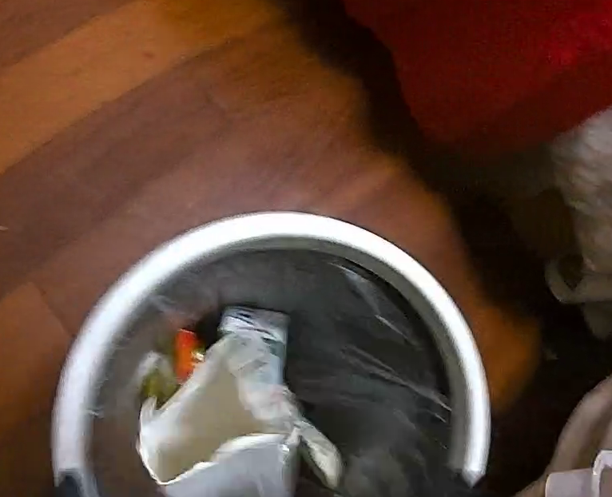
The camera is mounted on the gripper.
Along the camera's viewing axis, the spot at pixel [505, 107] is 47.5 centimetres out.
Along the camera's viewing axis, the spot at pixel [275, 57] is 59.7 centimetres out.
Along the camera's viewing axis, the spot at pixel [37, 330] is 43.0 centimetres out.
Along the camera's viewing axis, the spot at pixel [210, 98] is 55.4 centimetres out.
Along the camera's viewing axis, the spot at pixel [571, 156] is 46.1 centimetres out.
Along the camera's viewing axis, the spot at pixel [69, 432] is 19.4 centimetres out.
